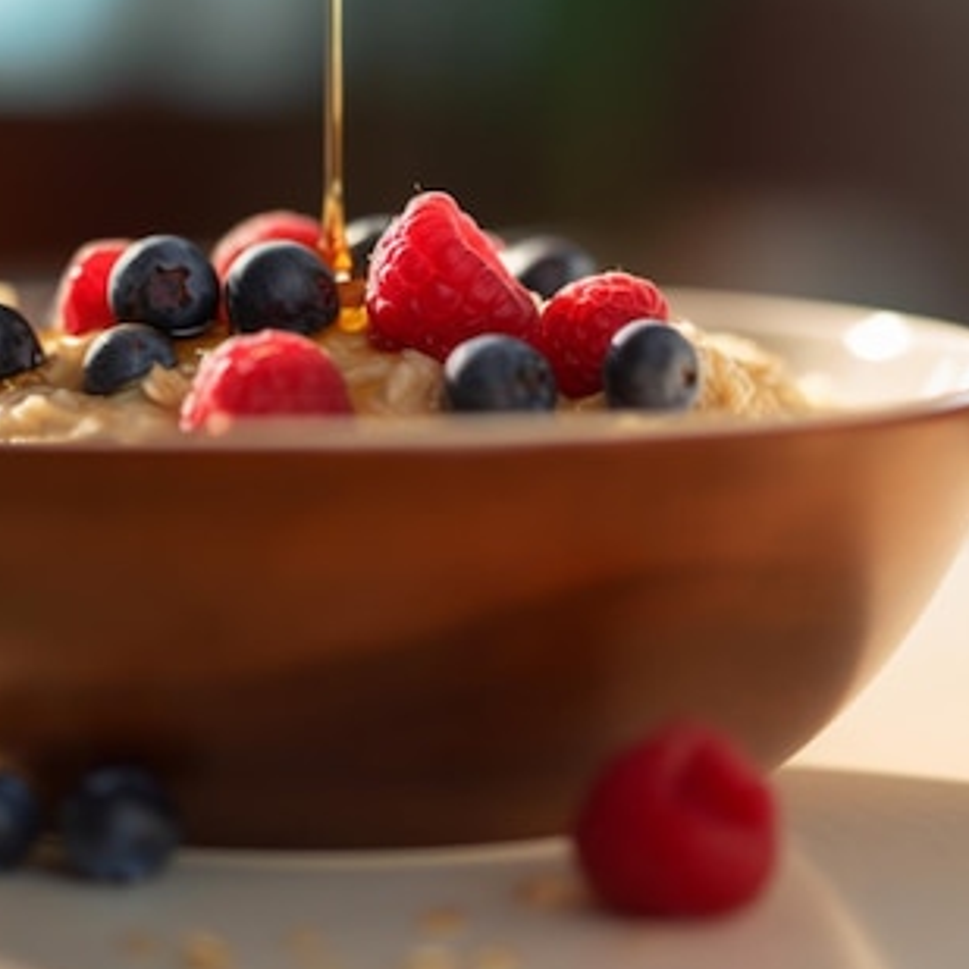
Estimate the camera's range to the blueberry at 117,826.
Maybe 480 mm.
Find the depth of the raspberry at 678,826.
About 471 mm from the camera.
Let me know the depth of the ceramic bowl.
Looks like 468 mm.
